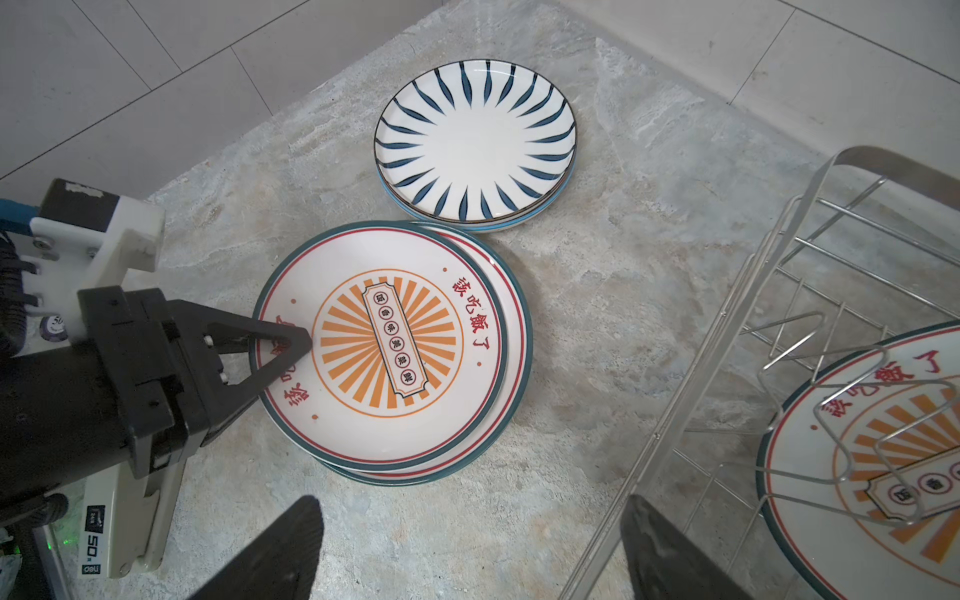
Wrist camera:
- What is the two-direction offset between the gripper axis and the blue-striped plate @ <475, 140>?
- It's 1.7 cm right and 8.9 cm up.
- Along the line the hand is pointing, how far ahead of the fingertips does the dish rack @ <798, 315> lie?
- 19.1 cm forward.
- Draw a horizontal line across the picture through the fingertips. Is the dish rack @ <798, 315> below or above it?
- The dish rack @ <798, 315> appears above the fingertips in the picture.
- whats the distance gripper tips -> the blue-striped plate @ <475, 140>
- I estimate 34.2 cm.
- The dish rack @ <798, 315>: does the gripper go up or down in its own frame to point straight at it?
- Move the gripper down.
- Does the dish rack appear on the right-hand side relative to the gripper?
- yep
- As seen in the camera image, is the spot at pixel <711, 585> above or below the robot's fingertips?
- The spot at pixel <711, 585> appears below the robot's fingertips in the camera image.
